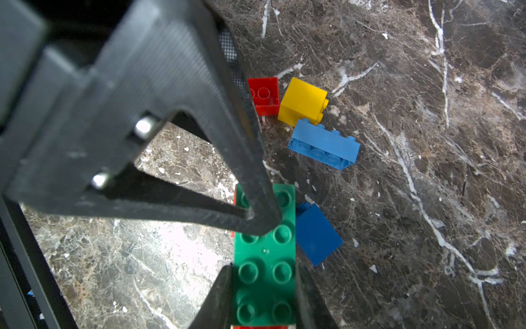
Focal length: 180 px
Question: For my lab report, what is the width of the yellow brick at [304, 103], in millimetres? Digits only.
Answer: 43

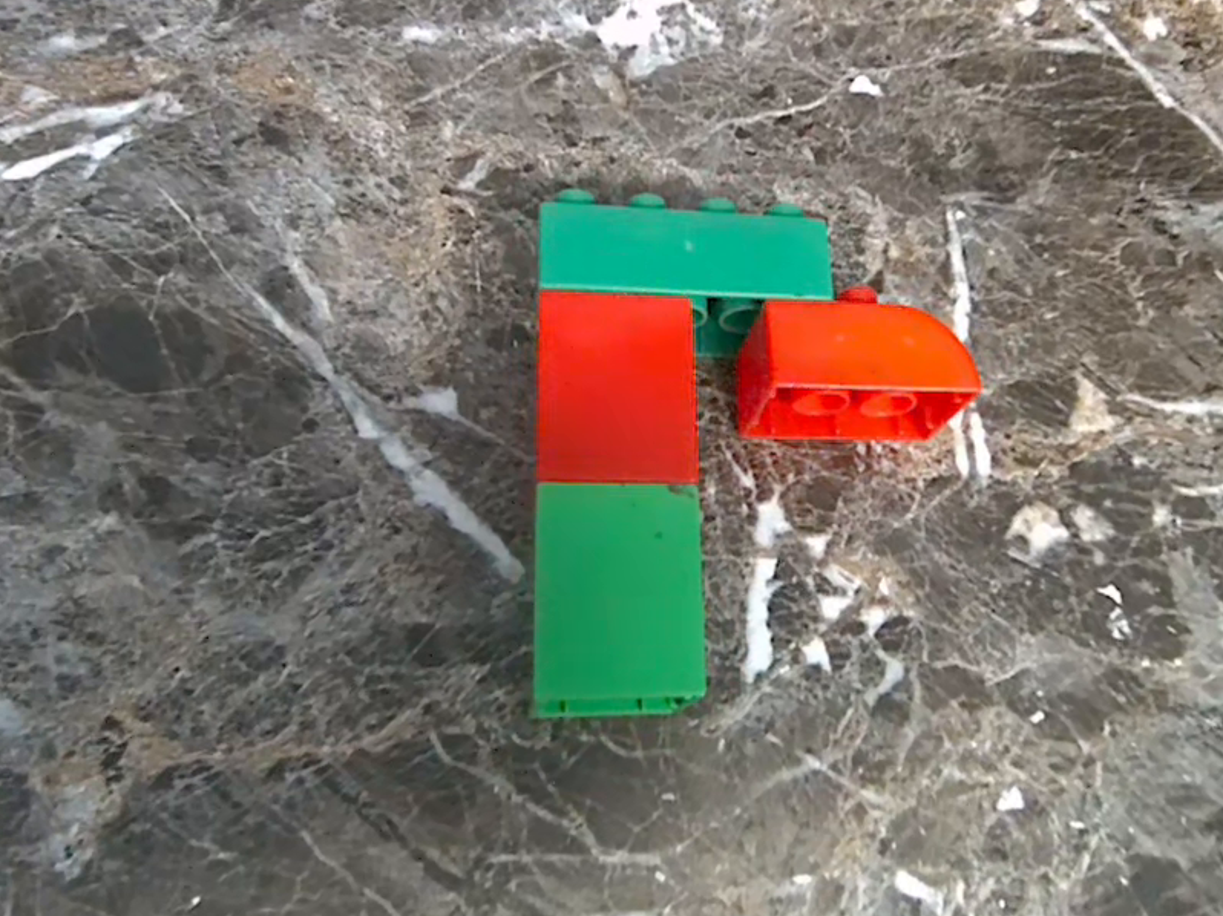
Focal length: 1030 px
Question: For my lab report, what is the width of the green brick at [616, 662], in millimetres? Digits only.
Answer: 31

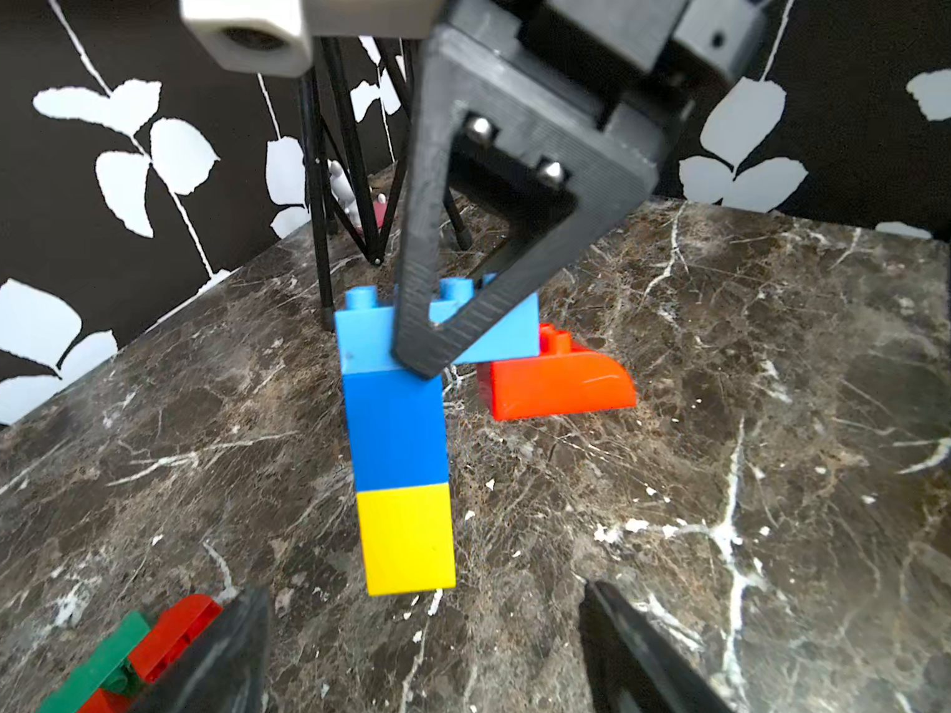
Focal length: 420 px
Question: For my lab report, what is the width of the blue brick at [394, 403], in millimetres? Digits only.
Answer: 31

